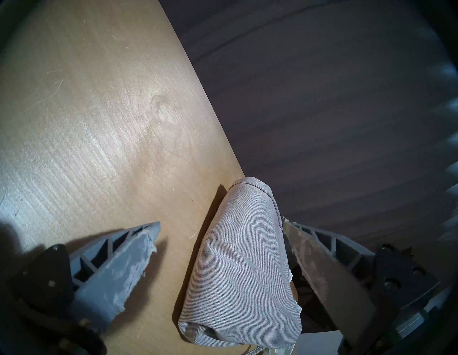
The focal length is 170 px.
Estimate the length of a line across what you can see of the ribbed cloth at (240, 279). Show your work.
True size ≈ 22.8 cm
Edge pixels: (239, 344), (243, 178)
Size in the image = sqrt((243 - 239)^2 + (344 - 178)^2) = 166 px
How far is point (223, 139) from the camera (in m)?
0.41
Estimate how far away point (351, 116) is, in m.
0.78
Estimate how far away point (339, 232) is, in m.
1.14
